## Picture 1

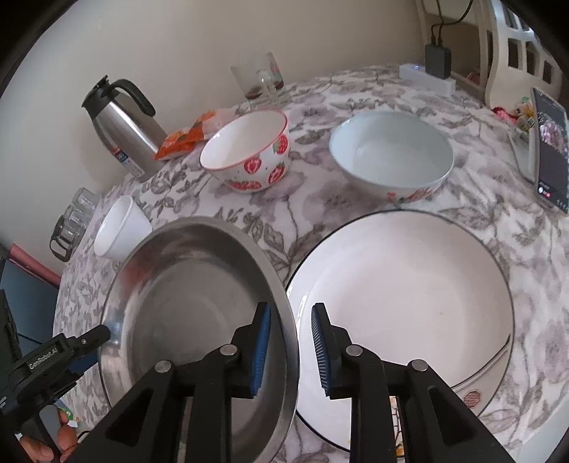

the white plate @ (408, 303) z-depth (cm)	14.9
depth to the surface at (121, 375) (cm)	15.2
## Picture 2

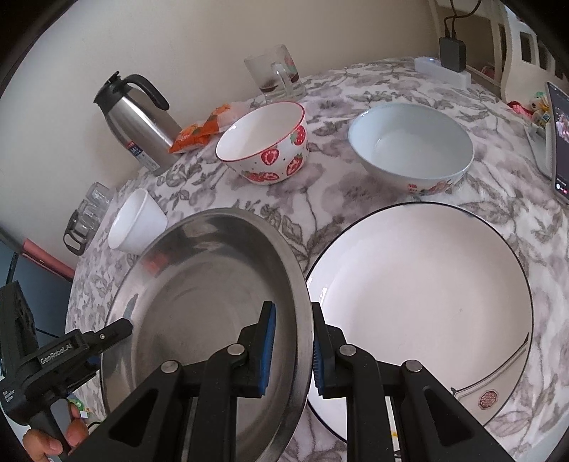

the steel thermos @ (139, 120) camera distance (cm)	31.4
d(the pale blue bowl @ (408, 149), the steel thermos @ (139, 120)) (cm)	48.3
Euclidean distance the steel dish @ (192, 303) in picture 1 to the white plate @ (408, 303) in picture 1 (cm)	17.8
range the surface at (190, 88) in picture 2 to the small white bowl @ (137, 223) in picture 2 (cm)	39.5
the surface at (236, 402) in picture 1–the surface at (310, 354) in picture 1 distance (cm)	6.5
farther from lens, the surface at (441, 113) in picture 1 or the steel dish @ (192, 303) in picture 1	surface at (441, 113) in picture 1
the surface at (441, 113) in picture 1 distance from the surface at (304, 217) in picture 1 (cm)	28.2
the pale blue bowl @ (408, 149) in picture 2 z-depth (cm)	18.0
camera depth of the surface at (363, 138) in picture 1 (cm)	19.6
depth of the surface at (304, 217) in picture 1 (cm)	21.6
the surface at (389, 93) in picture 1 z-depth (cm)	27.8
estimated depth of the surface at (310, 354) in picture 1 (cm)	14.8
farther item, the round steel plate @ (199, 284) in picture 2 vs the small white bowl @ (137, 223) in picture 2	small white bowl
